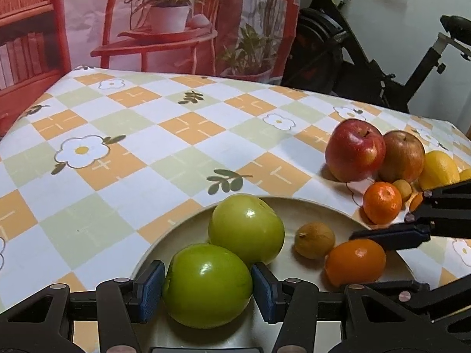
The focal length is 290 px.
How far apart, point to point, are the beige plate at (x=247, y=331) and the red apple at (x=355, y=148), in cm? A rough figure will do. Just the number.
19
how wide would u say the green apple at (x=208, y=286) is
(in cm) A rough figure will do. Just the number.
4
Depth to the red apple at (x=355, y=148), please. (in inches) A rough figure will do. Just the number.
9
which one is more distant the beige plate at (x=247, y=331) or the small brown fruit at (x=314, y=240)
small brown fruit
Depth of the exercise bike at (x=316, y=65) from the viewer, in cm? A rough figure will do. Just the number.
123
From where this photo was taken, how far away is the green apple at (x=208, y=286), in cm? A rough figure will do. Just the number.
13
